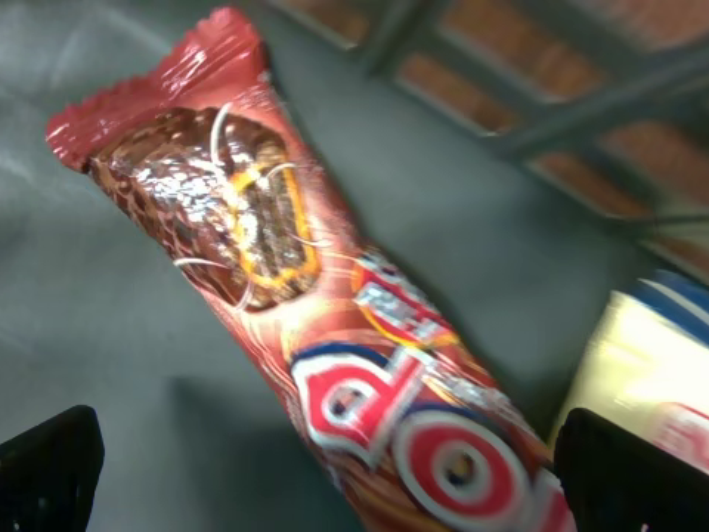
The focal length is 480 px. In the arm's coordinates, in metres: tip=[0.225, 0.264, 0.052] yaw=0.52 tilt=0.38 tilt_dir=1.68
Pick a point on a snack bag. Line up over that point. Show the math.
Snack bag: pixel (182, 139)
Going straight down, the gripper lands at: (300, 377)
Offset right in the picture ≈ -0.030 m
Offset up in the picture ≈ 0.061 m
Picture right, in the arm's axes = (cos(yaw), sin(yaw)) = (cos(0.52), sin(0.52)) = (0.868, 0.497)
Picture up, in the arm's axes = (-sin(yaw), cos(yaw)) = (-0.497, 0.868)
Move = offset right · picture right + offset up · picture up = -0.030 · (0.868, 0.497) + 0.061 · (-0.497, 0.868) = (-0.056, 0.038) m
Target = tip + move = (0.225, 0.264) + (-0.056, 0.038) = (0.169, 0.302) m
Length of the move = √((-0.056)² + 0.038²) = 0.068 m
Lined up already (within 0.02 m)? 0.068 ≥ 0.02, so no
